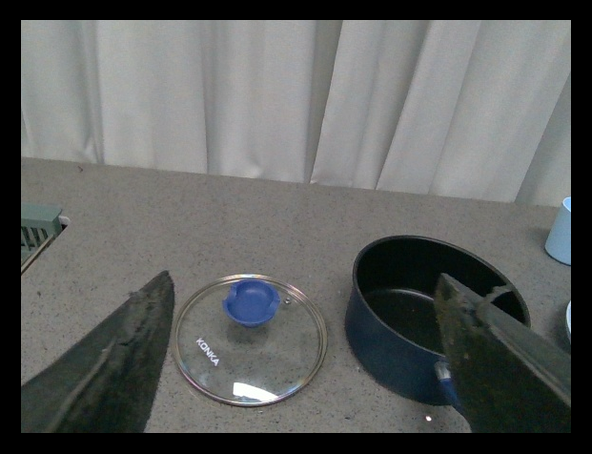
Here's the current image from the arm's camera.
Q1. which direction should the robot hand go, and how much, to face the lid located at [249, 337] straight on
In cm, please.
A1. Go 2.8 cm left and 26.1 cm down.

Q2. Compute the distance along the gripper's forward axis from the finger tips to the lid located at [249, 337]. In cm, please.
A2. 21.6 cm or so.

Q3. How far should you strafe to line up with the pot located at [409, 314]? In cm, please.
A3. 16.5 cm right.

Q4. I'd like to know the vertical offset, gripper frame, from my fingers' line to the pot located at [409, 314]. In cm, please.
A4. The pot located at [409, 314] is 26.8 cm down.

